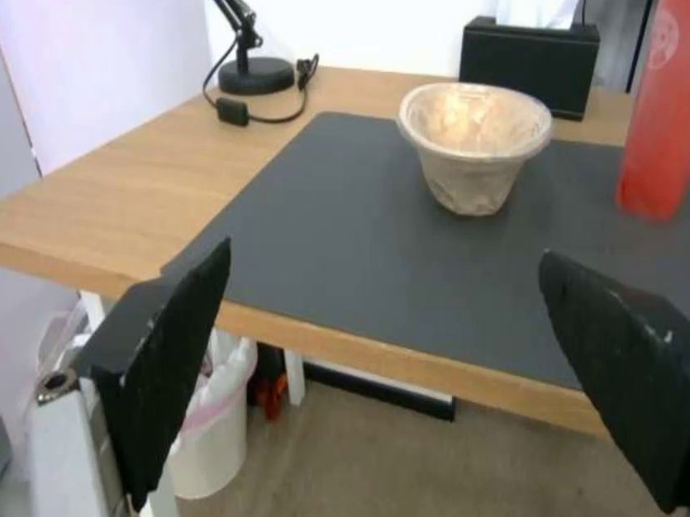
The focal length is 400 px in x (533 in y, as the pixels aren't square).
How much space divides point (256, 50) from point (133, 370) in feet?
3.277

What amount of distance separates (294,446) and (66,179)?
0.890m

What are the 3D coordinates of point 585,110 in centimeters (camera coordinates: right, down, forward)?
(39.9, -18.5, 65.5)

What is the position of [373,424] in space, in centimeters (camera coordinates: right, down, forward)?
(8.9, 38.3, 123.2)

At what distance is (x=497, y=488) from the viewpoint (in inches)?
43.17

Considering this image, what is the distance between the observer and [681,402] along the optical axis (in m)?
0.076

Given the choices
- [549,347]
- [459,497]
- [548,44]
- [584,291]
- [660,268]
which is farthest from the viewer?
[459,497]

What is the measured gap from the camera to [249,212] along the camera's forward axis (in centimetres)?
40.4

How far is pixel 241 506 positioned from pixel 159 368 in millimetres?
1104

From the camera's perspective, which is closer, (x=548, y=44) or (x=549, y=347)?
(x=549, y=347)

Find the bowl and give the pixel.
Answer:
(476, 144)

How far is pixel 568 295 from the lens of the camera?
0.111m

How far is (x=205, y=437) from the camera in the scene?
3.158ft

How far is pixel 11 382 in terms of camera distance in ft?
2.903

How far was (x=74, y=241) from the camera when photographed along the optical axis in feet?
1.202

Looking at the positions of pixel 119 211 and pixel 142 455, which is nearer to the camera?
pixel 142 455

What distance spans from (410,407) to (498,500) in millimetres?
323

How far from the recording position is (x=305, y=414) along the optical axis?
1.253m
